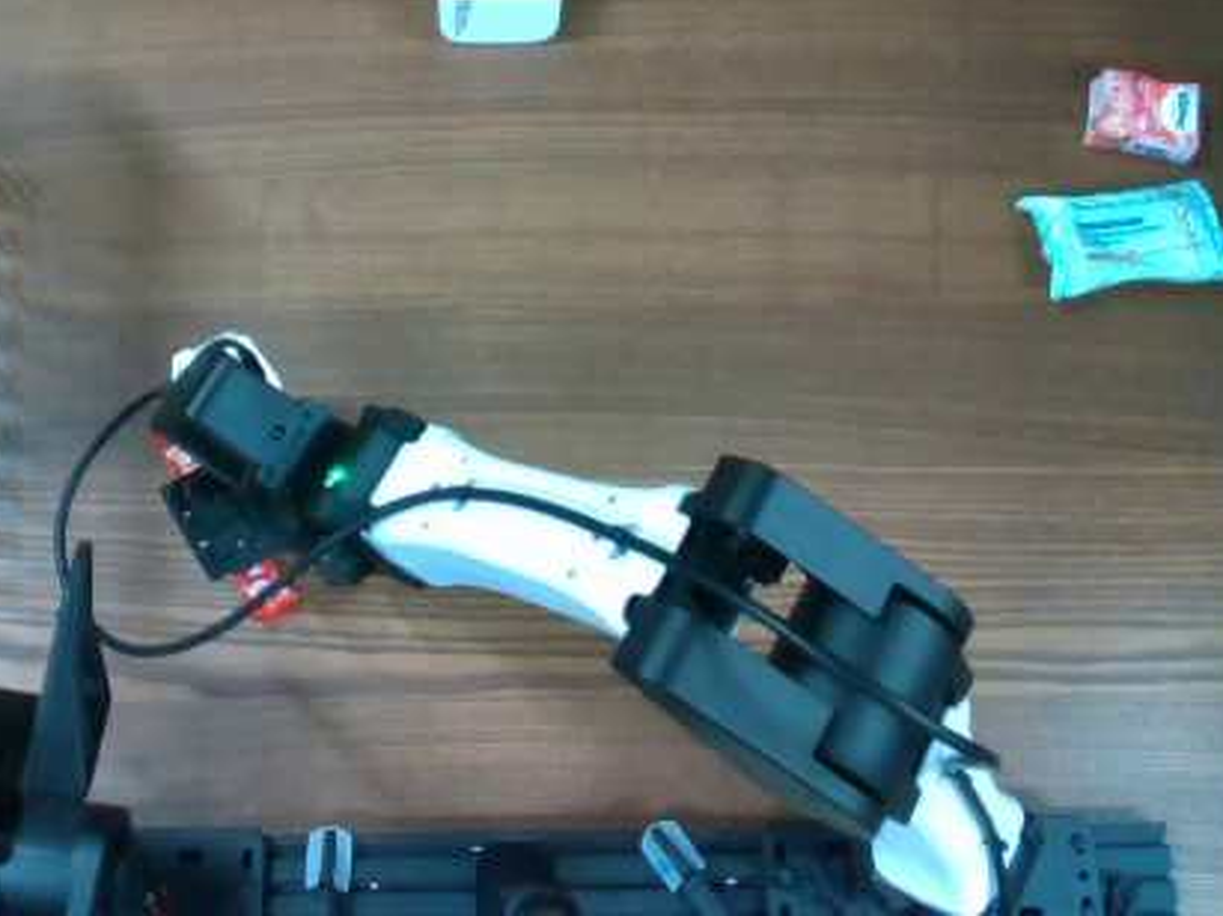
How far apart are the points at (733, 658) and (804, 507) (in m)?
0.061
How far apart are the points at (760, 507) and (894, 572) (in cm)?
5.8
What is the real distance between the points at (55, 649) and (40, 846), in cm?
30.2
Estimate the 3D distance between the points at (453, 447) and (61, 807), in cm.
29.8
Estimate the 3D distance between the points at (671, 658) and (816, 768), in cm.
6.6
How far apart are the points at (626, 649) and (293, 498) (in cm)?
25.7
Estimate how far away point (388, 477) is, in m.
0.628
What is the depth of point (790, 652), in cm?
50.7
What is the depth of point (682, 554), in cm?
49.4
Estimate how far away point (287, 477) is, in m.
0.687
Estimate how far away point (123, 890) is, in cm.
69.8
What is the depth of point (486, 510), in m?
0.571
